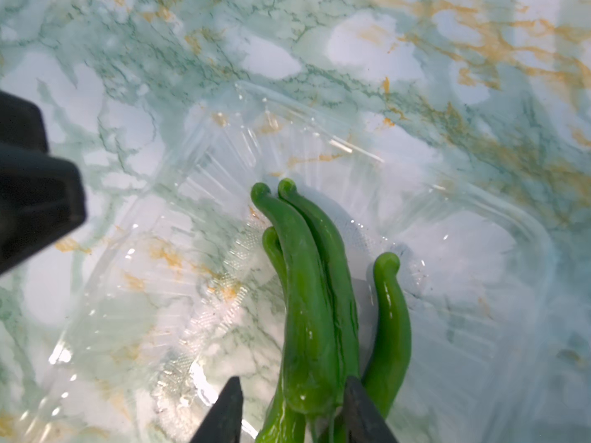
[request] Does the end effector need a leftward or rightward shift to align with the container at (176, 325)?
[reply] left
[request] remaining TCP advance to the container at (176, 325) in inches? Roughly is fine. Number only.
[reply] 2
